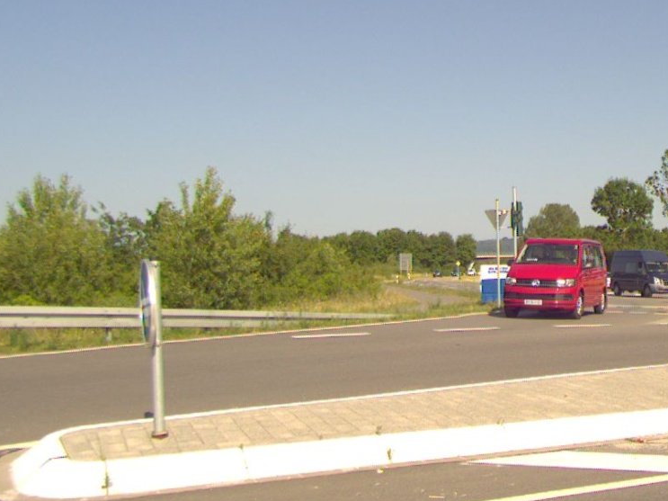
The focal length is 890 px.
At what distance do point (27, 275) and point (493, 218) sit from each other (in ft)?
54.8

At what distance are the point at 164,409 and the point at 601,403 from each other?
3639 mm

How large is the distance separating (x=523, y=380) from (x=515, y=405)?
120cm

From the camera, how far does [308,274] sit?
149 ft

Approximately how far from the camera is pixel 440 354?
466 inches

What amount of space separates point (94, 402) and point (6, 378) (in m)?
2.14

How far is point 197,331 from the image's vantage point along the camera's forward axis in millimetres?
15444

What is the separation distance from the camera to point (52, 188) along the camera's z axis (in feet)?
127

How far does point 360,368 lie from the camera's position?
10.7 meters

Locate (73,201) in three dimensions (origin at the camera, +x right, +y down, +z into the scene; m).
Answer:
(-10.41, -1.90, 39.35)

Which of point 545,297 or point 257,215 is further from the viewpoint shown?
point 257,215

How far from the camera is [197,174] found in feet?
118

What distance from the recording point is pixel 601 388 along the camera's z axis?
797 cm

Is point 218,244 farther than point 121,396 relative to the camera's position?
Yes

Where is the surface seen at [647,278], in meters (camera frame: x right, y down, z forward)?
(16.76, 1.46, 45.45)

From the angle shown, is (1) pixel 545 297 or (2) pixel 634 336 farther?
(1) pixel 545 297

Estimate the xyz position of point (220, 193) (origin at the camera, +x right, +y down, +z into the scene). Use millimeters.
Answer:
(-4077, -2045, 34793)

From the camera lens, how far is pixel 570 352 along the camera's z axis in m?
12.2

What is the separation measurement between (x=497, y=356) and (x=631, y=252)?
38.2 metres

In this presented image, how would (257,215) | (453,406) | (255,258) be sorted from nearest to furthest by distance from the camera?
(453,406), (255,258), (257,215)

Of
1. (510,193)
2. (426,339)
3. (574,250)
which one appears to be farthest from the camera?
(510,193)

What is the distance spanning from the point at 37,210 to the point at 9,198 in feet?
6.28

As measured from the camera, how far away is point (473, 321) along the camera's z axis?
17.5 m
